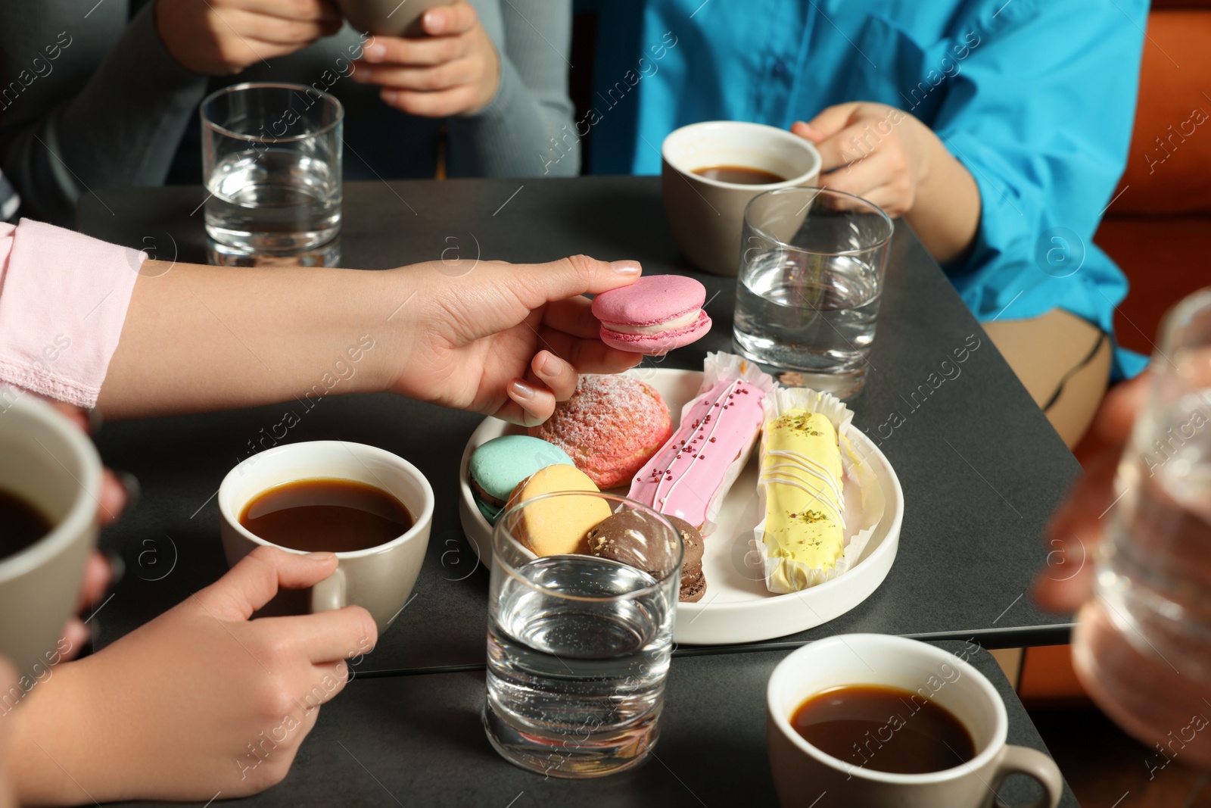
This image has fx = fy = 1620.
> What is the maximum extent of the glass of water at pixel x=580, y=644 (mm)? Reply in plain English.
close to 106 mm
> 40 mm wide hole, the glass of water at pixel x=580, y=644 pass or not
No.
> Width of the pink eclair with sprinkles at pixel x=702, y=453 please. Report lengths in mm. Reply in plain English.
34 mm wide.
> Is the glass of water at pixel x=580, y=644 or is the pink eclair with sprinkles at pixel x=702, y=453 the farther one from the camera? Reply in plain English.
The pink eclair with sprinkles, I'd say.
